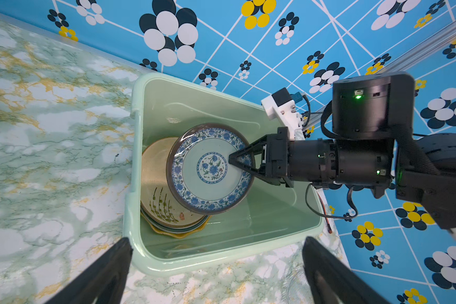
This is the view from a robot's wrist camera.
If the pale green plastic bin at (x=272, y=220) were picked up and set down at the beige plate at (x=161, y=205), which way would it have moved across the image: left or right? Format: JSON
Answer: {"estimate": "left"}
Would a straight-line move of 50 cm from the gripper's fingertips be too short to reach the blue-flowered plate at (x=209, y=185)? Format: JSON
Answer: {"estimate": false}
